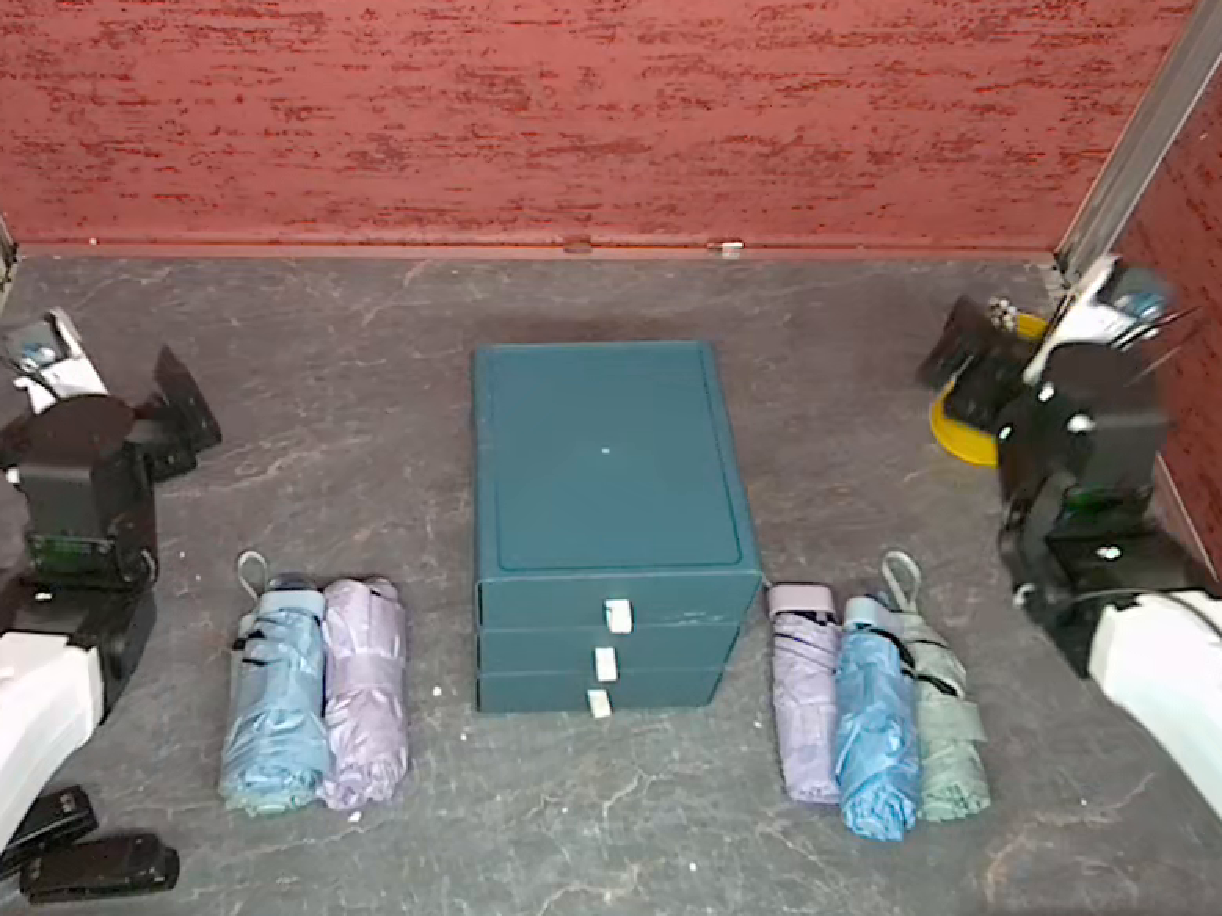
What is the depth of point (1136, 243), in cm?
118.3
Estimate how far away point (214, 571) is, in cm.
99.1
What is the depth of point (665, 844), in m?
0.85
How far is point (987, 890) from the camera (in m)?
0.83
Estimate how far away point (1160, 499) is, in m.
1.09
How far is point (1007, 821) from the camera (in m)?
0.86
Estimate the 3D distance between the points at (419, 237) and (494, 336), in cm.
16.9
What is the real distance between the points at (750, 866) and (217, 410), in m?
0.62
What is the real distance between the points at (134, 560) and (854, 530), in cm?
64.2
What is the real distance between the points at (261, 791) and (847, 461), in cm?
60.9
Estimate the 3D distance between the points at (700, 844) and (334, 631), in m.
0.32
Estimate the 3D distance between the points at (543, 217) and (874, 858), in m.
0.70
